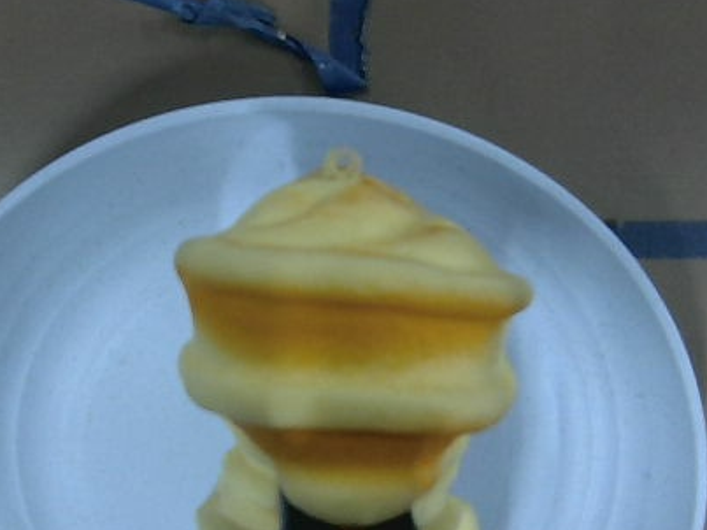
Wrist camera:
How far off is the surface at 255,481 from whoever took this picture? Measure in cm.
Somewhere near 12.8 centimeters.

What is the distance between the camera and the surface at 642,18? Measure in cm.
Estimated at 20.1 centimeters.

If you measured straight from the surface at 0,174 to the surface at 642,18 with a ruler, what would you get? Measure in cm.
16.3 centimeters or so.

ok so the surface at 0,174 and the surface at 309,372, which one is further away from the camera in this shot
That would be the surface at 0,174.

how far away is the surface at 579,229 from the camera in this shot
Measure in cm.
The camera is 18.9 centimeters from the surface at 579,229.

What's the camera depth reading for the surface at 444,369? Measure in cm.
Approximately 11.8 centimeters.

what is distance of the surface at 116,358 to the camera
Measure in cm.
It's about 21.2 centimeters away.

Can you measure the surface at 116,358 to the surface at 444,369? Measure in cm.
It comes to 12.1 centimeters.

